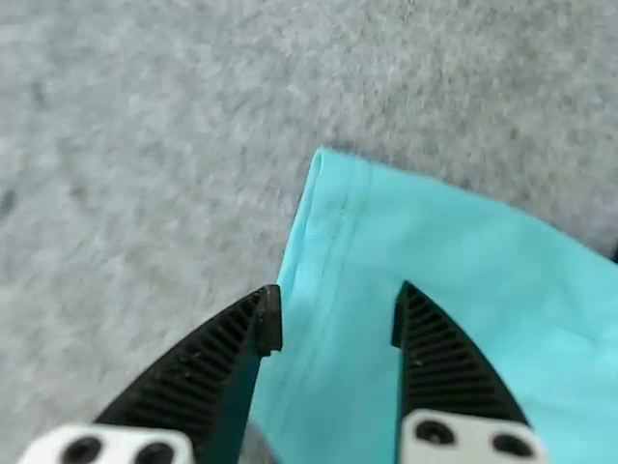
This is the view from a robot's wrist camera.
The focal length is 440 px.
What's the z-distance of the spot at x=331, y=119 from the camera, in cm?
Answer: ~15.7 cm
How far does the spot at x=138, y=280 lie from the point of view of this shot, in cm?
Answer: ~16.5 cm
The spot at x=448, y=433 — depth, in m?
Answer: ~0.075 m
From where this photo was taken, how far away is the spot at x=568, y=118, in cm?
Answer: ~16.9 cm
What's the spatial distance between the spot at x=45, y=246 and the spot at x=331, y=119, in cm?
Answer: ~11.2 cm
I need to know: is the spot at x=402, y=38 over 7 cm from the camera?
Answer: Yes
